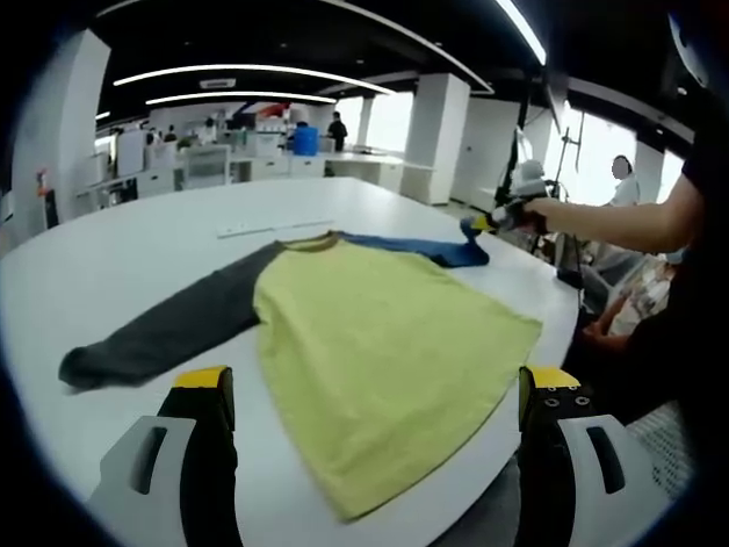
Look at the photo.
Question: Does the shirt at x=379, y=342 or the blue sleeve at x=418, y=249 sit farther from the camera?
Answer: the blue sleeve

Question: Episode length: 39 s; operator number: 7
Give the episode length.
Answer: 39 s

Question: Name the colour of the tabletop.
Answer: White

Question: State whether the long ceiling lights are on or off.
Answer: The ceiling lights are on.

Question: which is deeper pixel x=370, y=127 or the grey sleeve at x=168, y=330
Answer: pixel x=370, y=127

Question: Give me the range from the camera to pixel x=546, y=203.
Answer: 12.7 in

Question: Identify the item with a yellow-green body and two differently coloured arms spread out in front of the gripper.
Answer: A long-sleeved shirt

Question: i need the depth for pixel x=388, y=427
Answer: 7.0 in

